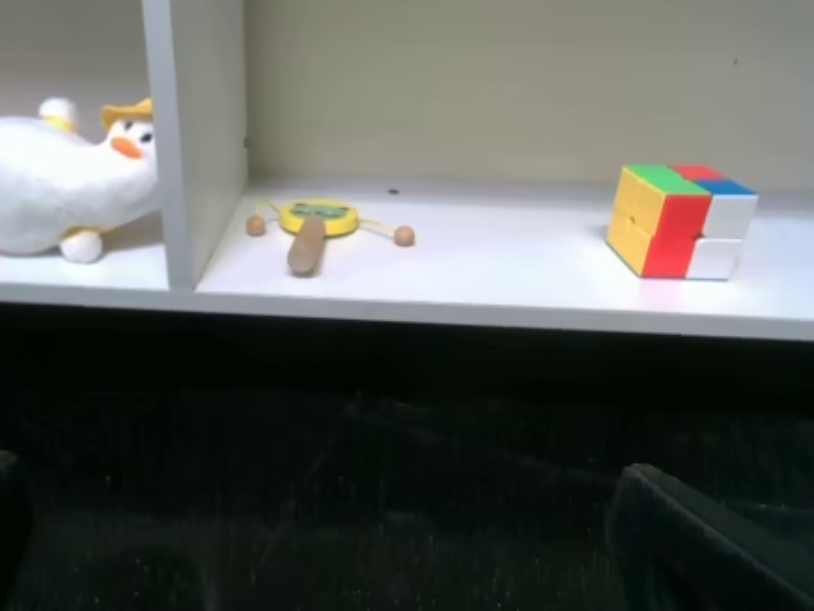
The camera depth at the multicoloured cube is 317 millimeters.
Horizontally, the multicoloured cube is offset from the gripper to the right.
